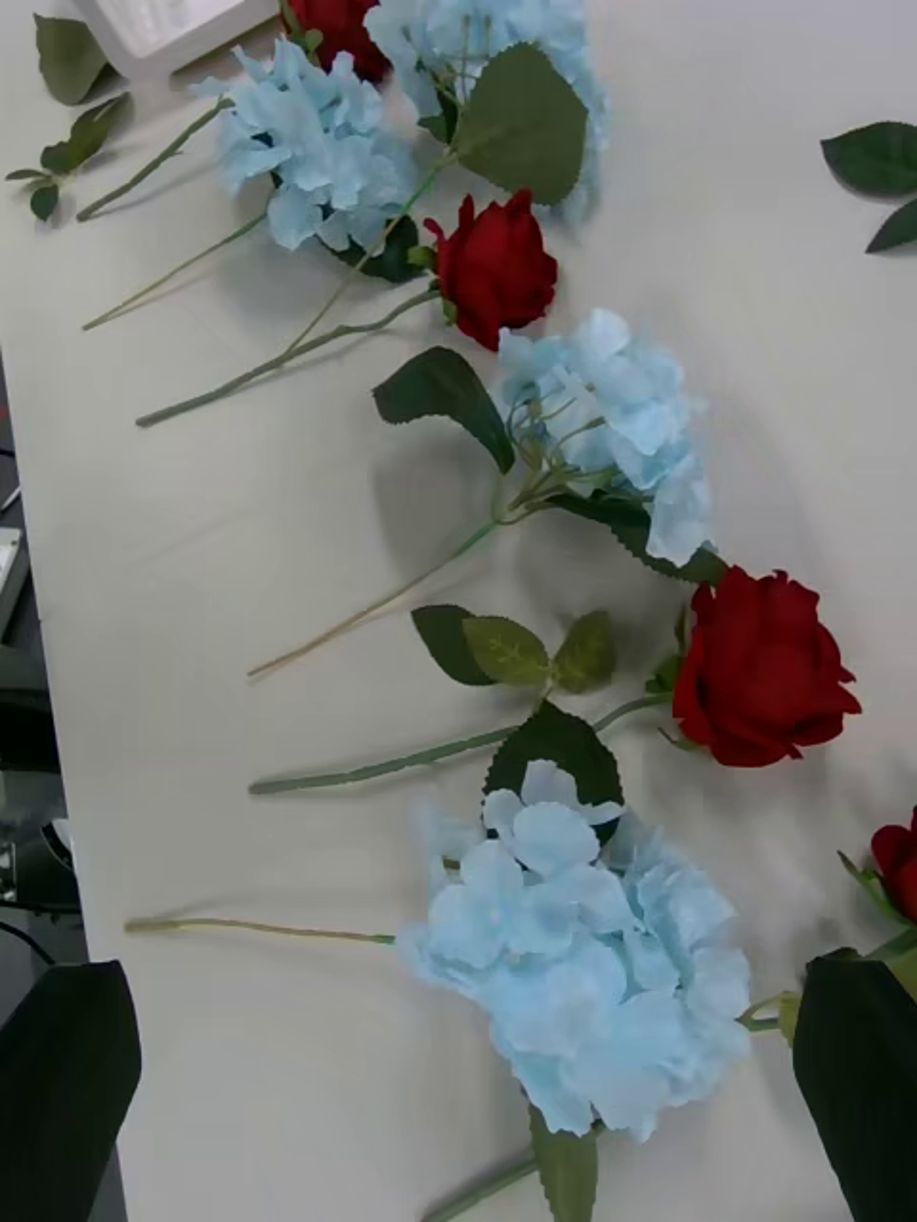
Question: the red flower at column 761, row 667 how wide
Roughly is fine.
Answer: 7 centimeters

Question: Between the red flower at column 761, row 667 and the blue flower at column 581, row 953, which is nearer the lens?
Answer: the blue flower

